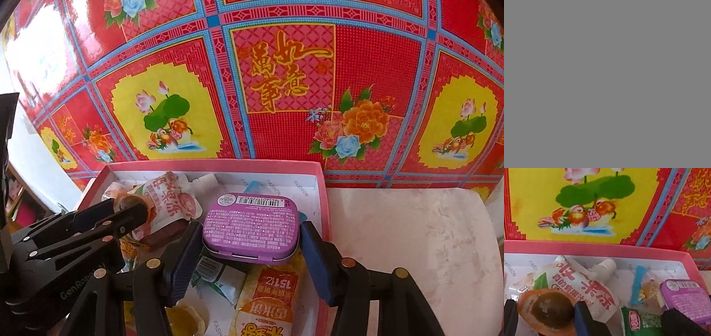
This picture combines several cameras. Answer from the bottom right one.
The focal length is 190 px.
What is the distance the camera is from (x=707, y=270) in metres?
0.272

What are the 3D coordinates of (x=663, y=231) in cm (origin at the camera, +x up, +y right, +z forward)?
(2.1, 6.0, 18.9)

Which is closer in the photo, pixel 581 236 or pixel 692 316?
pixel 692 316

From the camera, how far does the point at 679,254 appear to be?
8.47 inches

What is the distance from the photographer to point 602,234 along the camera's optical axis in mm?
172

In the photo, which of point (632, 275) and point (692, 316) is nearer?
point (692, 316)

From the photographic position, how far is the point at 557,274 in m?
0.141

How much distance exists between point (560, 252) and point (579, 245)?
19 millimetres

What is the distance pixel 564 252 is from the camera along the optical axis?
0.563 feet

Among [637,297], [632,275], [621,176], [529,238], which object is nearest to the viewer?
[621,176]

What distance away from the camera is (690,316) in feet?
0.447

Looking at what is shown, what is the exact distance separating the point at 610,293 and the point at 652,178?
0.330 ft

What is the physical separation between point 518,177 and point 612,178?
0.066 metres

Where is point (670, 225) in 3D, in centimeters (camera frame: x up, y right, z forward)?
(2.6, 6.5, 18.3)

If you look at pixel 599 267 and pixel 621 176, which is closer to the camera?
pixel 621 176

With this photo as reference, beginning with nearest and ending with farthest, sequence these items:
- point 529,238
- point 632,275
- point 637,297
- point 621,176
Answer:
point 621,176
point 529,238
point 637,297
point 632,275

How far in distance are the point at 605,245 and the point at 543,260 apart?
61 millimetres

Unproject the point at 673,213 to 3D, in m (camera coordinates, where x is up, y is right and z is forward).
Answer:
(0.035, 0.066, 0.172)

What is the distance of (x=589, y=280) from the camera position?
150mm

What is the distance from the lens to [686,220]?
0.602ft

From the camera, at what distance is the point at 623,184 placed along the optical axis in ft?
0.448

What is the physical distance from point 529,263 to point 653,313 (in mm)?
122

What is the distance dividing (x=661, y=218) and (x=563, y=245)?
95 mm
